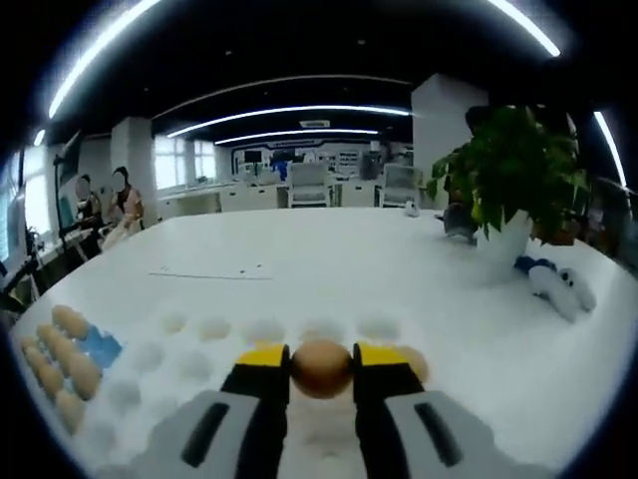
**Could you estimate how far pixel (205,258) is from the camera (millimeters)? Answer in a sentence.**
Pixel (205,258) appears at a camera distance of 404 mm.

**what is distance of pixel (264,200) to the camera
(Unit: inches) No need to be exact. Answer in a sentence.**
The depth of pixel (264,200) is 95 in.

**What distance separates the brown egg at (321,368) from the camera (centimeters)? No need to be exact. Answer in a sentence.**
From the lens, the brown egg at (321,368) is about 9 cm away.

